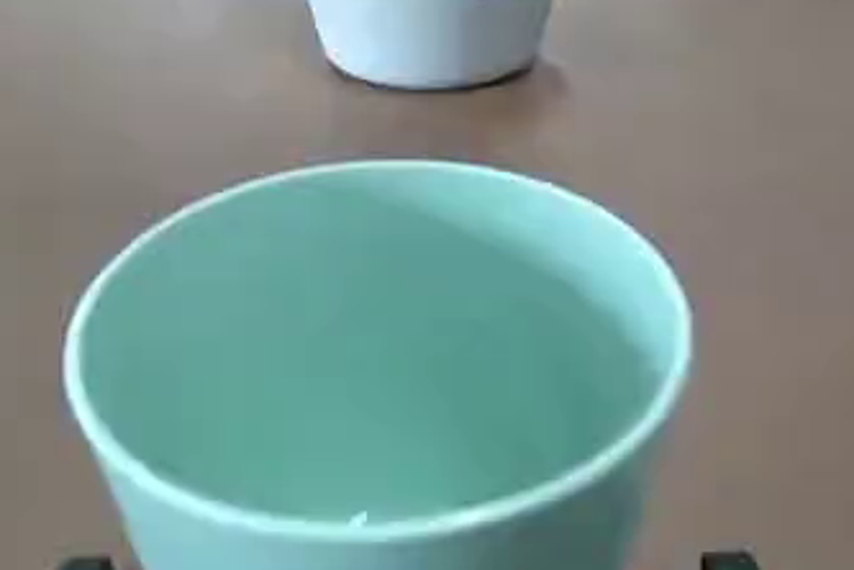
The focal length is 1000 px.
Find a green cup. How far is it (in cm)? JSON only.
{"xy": [378, 468], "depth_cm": 17.6}
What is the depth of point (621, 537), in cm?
11.9
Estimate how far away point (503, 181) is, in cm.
15.2
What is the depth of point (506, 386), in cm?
16.4
